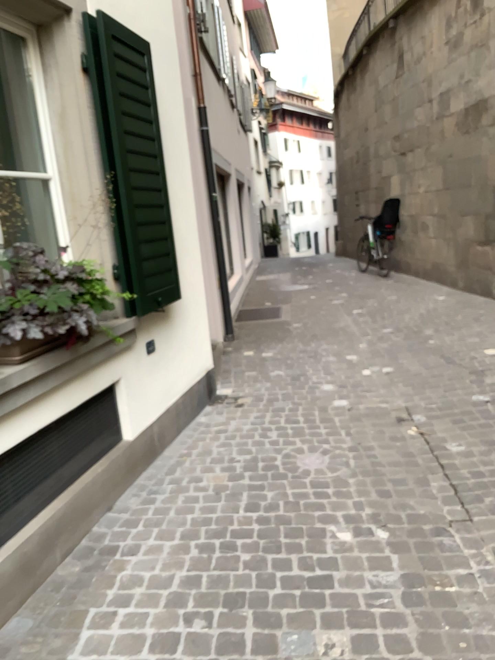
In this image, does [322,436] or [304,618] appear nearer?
[304,618]

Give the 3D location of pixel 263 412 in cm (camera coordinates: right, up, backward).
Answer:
(10, -60, -396)

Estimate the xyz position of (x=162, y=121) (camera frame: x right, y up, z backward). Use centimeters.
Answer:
(-57, 137, -369)

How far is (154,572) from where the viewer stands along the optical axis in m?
2.28

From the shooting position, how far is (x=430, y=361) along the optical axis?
15.9 ft

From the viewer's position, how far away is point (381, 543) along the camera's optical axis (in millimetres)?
2396

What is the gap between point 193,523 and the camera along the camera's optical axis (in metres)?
2.61

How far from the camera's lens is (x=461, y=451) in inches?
125

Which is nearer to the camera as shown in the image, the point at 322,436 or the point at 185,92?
the point at 322,436

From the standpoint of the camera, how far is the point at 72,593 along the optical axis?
7.18 ft

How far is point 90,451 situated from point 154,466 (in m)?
0.52

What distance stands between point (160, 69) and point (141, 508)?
278 cm

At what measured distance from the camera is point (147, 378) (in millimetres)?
3314

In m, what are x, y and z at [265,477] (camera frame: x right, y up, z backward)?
(0.09, -0.81, -3.02)

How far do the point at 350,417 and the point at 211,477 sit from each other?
1178 millimetres

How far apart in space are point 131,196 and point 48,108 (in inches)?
22.4

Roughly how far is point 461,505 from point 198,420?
6.06 feet

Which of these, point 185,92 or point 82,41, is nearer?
point 82,41

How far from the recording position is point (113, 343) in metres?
2.83

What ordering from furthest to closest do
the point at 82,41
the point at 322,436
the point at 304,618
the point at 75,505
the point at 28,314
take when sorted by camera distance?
the point at 322,436 → the point at 82,41 → the point at 75,505 → the point at 28,314 → the point at 304,618

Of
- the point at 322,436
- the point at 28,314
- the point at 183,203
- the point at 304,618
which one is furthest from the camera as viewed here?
the point at 183,203

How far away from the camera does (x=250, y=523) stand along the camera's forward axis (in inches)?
102

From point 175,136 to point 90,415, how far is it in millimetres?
2093
